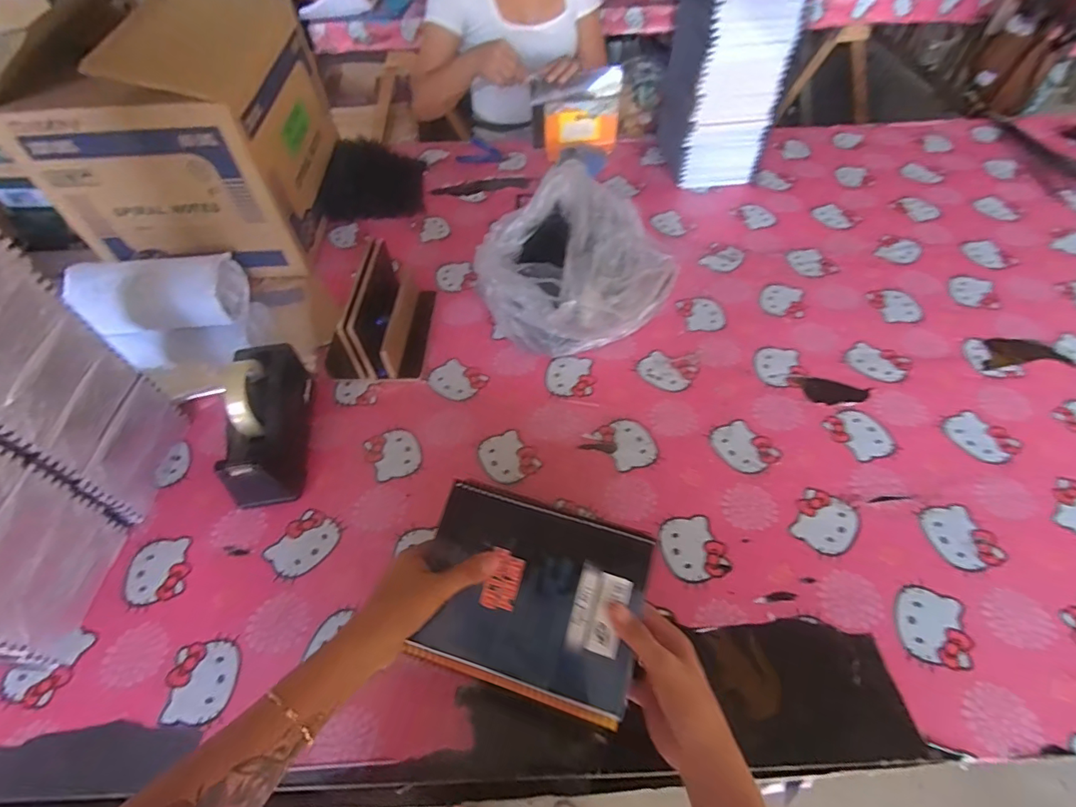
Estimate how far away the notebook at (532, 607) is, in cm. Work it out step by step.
Endpoints: (431, 540), (642, 604)
True span ≈ 19.8 cm
Span in the image = √((642 − 431)² + (604 − 540)²) = 220 px
Focal length ≈ 500 px
Depth = focal length × true span ÷ span in the image = 500 × 19.8 ÷ 220 = 45.0 cm
